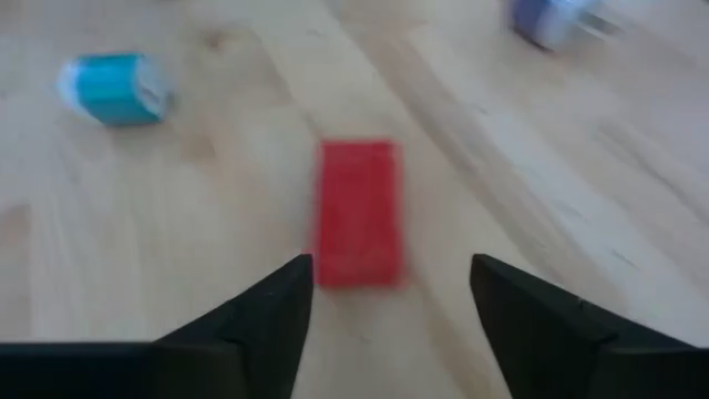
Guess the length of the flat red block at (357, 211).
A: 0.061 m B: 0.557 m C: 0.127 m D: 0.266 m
A
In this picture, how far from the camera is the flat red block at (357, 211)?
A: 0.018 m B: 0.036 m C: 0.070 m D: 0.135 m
D
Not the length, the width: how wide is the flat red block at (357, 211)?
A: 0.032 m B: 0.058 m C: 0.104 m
A
